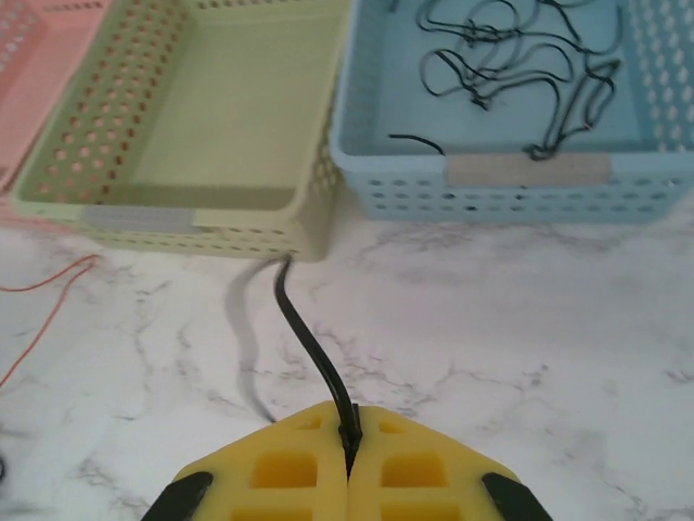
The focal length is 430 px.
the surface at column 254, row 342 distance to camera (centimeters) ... 29.7
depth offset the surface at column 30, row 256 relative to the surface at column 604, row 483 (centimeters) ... 14.5
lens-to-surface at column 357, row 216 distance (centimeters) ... 32.1
